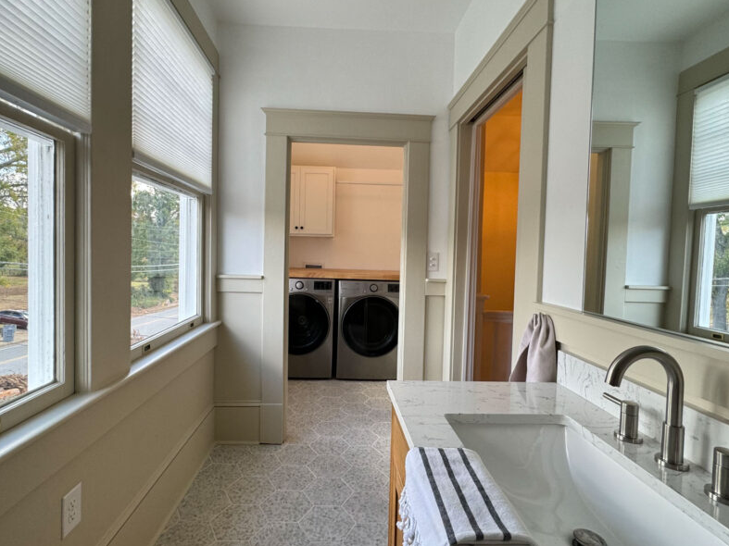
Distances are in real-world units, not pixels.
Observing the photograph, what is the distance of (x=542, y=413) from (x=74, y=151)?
4.95 ft

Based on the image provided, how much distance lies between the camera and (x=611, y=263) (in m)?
1.03

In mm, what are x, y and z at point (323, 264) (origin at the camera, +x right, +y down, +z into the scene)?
(-529, -118, 4720)

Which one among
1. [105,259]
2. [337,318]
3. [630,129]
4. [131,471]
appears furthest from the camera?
[337,318]

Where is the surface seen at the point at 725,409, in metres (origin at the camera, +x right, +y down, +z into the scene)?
(0.66, 0.25, 0.73)

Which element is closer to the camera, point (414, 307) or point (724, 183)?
point (724, 183)

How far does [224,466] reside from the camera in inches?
85.5

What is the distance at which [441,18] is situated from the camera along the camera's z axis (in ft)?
7.35

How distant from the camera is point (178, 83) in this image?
1.71 meters

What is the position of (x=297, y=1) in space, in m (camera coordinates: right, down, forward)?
(-0.38, -1.54, 2.07)

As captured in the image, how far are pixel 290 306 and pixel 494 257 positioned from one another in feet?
6.80

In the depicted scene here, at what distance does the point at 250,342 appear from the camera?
242 cm

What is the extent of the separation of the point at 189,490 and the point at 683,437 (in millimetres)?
2090

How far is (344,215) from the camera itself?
4.67 m

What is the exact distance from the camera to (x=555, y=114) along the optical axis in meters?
1.32

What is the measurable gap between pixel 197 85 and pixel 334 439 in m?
2.30

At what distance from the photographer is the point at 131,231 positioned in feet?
4.42

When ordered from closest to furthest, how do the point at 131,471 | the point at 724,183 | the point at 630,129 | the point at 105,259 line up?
the point at 724,183 → the point at 630,129 → the point at 105,259 → the point at 131,471

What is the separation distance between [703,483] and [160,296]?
189 centimetres

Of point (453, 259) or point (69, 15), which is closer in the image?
point (69, 15)

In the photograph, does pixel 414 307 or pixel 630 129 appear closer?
pixel 630 129

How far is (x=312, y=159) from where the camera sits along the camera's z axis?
423cm

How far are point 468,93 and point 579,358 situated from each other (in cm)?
152
